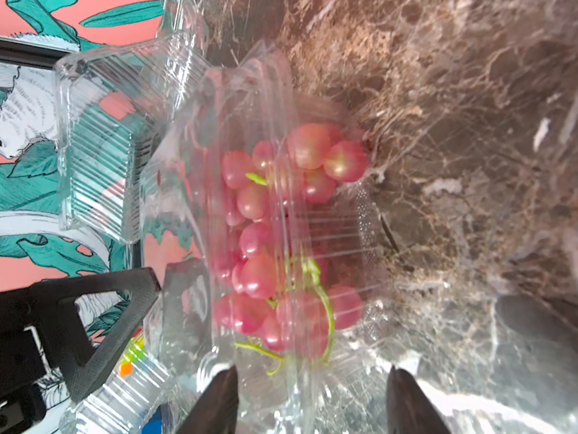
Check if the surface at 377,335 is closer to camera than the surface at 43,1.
Yes
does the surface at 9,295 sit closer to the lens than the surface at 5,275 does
Yes
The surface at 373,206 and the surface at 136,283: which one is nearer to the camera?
The surface at 373,206, I think.
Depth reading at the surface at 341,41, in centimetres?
It's 16.7 cm away.
